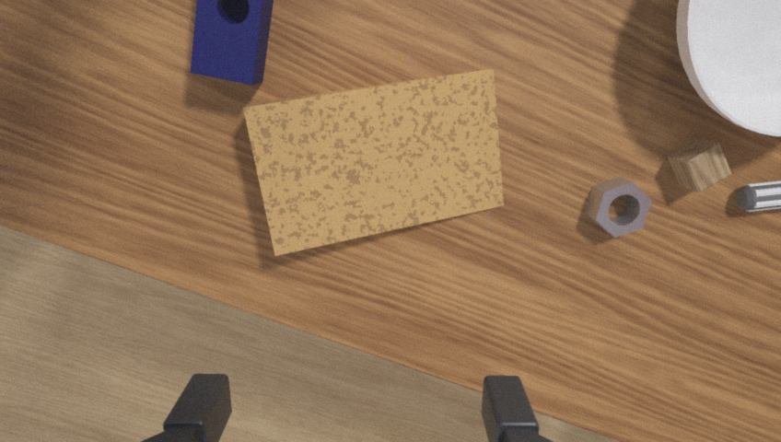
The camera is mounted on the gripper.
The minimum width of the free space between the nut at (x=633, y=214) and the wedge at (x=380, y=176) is 6.6 cm.
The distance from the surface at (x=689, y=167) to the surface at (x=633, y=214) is 5.1 cm.
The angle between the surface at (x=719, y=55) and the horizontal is 0°.
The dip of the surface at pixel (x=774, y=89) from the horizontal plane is 42°.
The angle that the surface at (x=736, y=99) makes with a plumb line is 44°.
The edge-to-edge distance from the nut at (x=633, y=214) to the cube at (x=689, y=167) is 3.1 cm.
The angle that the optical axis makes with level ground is 73°.
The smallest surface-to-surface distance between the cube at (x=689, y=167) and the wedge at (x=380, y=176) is 12.9 cm.
